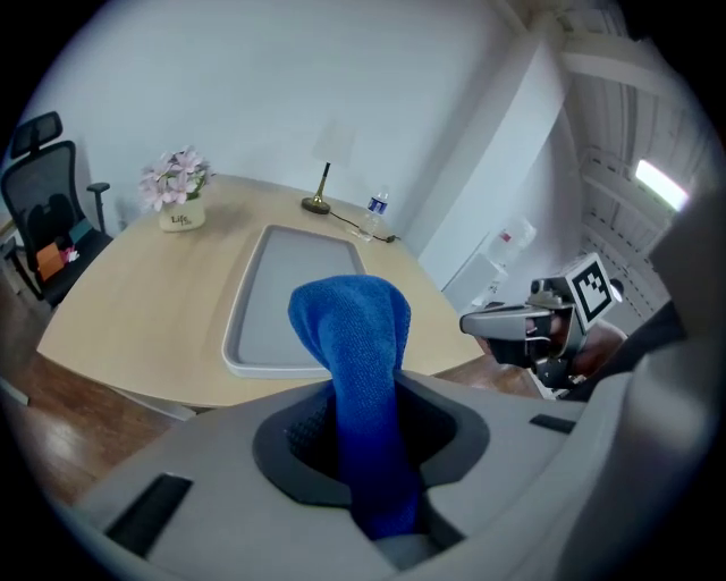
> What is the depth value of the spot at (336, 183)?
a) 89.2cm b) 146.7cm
a
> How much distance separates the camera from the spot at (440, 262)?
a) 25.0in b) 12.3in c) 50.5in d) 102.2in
c
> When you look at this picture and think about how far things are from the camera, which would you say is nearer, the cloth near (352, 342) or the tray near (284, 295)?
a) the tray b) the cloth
b
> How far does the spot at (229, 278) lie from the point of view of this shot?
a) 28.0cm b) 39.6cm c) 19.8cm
a
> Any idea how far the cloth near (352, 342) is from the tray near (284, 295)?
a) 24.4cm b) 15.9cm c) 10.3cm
a
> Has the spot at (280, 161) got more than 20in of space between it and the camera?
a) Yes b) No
a
